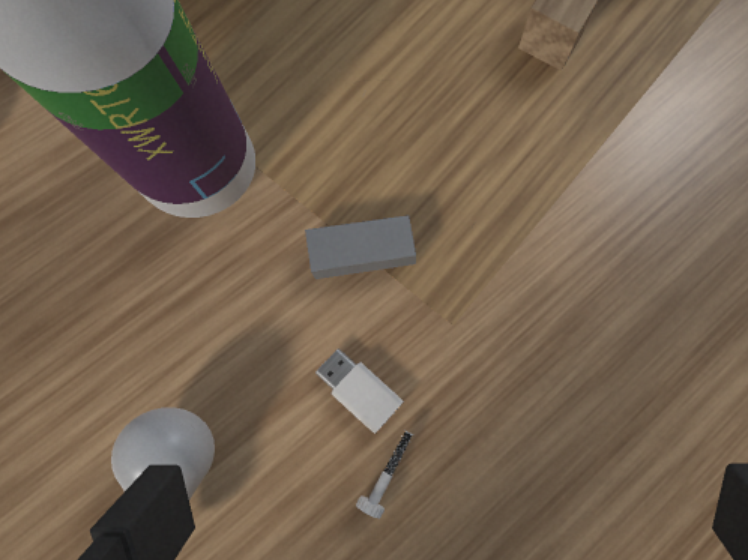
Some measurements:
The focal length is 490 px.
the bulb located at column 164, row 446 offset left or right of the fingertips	Left: 10.6 cm
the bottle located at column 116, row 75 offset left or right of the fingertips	Left: 10.0 cm
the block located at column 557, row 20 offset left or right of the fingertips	Right: 5.3 cm
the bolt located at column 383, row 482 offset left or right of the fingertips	Left: 2.7 cm
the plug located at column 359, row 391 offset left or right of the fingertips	Left: 3.9 cm
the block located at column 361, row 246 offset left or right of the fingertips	Left: 4.0 cm
